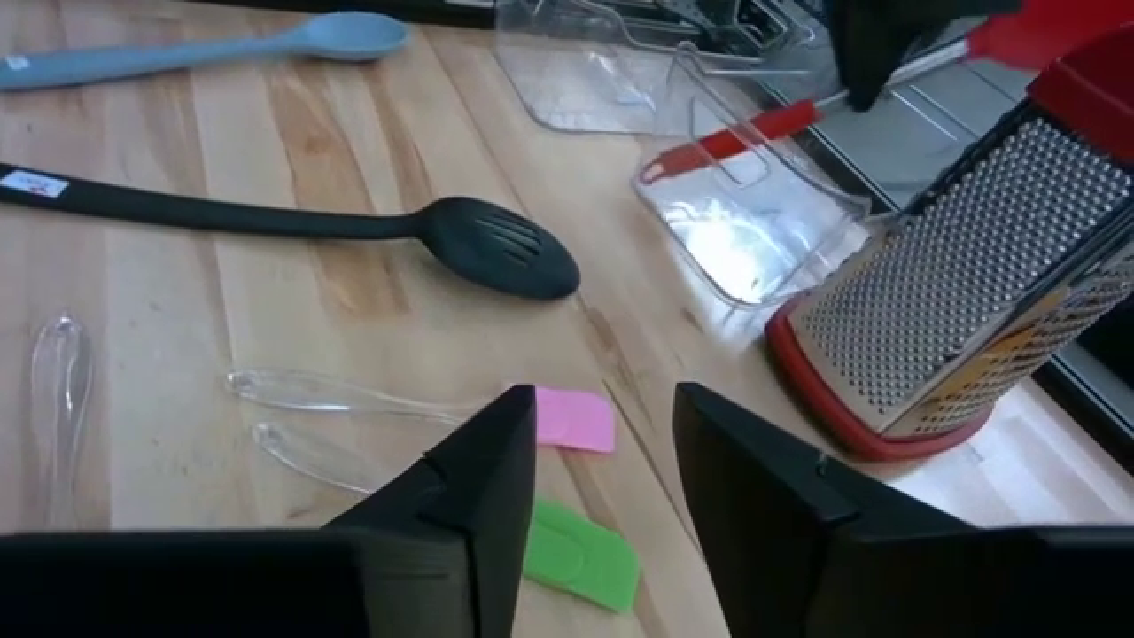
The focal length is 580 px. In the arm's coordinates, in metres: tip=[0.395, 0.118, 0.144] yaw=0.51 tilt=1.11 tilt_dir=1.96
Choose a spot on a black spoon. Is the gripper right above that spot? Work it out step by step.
Black spoon: pixel (486, 241)
Where the gripper would land: (497, 632)
Gap right in the image ~ -0.026 m
Gap up in the image ~ 0.191 m
Image right, in the arm's axes = (cos(yaw), sin(yaw)) = (cos(0.51), sin(0.51)) = (0.873, 0.488)
Image up, in the arm's axes = (-sin(yaw), cos(yaw)) = (-0.488, 0.873)
Move = gap right * image right + gap up * image up = -0.026 * (0.873, 0.488) + 0.191 * (-0.488, 0.873) = (-0.116, 0.154) m
New position = tip + move = (0.395, 0.118) + (-0.116, 0.154) = (0.279, 0.272) m
Distance to move = sqrt((-0.116)**2 + 0.154**2) = 0.193 m
Lined up (within 0.02 m)? 0.193 >= 0.02, so no
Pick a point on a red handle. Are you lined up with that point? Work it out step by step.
Red handle: pixel (670, 165)
Where the gripper would land: (497, 632)
Gap right in the image ~ 0.106 m
Gap up in the image ~ 0.329 m
Image right, in the arm's axes = (cos(yaw), sin(yaw)) = (cos(0.51), sin(0.51)) = (0.873, 0.488)
Image up, in the arm's axes = (-sin(yaw), cos(yaw)) = (-0.488, 0.873)
Move = gap right * image right + gap up * image up = 0.106 * (0.873, 0.488) + 0.329 * (-0.488, 0.873) = (-0.068, 0.339) m
New position = tip + move = (0.395, 0.118) + (-0.068, 0.339) = (0.327, 0.457) m
Distance to move = sqrt((-0.068)**2 + 0.339**2) = 0.346 m
Lined up (within 0.02 m)? 0.346 >= 0.02, so no
